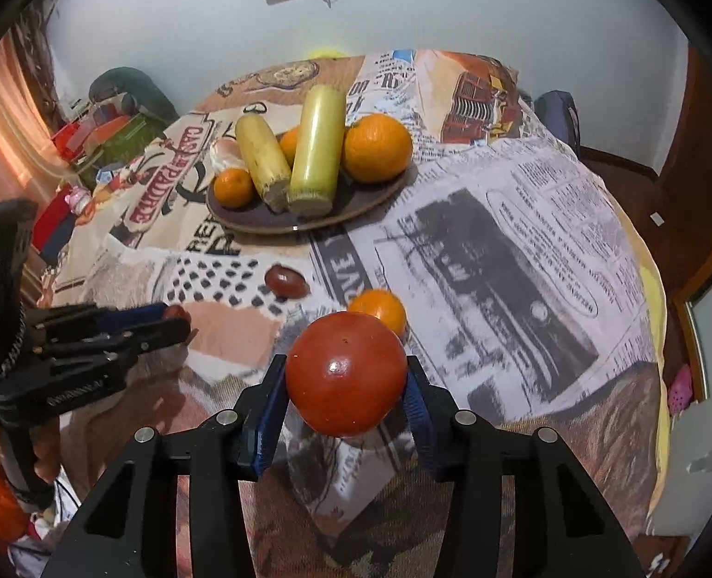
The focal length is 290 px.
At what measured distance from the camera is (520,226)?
0.640 ft

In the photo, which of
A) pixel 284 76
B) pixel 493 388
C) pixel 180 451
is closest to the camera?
pixel 180 451

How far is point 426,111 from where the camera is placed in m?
0.307

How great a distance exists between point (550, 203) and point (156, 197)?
0.465 metres

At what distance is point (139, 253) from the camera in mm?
248

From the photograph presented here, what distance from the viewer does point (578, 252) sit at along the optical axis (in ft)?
0.572

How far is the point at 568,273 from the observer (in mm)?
166

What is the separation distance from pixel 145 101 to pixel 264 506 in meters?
1.739

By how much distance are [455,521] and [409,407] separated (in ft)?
0.182

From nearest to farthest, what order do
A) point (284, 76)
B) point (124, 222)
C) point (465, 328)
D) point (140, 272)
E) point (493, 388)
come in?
point (493, 388) → point (465, 328) → point (140, 272) → point (124, 222) → point (284, 76)

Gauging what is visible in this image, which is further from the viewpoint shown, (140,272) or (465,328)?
(140,272)

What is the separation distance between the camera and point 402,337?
0.149 m

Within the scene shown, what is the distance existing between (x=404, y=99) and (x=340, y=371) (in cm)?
39.6

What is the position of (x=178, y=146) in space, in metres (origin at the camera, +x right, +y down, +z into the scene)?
(-0.304, -0.251, 0.379)

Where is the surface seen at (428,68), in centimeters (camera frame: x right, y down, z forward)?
(12.8, -37.6, 36.9)

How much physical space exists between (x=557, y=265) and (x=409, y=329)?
0.408 feet

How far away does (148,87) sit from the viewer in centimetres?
89.9

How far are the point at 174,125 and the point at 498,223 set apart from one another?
540 mm

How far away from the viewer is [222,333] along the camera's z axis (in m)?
0.171

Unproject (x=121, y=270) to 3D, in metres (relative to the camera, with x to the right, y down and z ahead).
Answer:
(-0.260, -0.022, 0.238)

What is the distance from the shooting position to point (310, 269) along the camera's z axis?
195 millimetres

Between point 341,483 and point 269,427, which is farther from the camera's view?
point 341,483

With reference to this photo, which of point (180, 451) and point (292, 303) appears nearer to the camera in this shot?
point (180, 451)
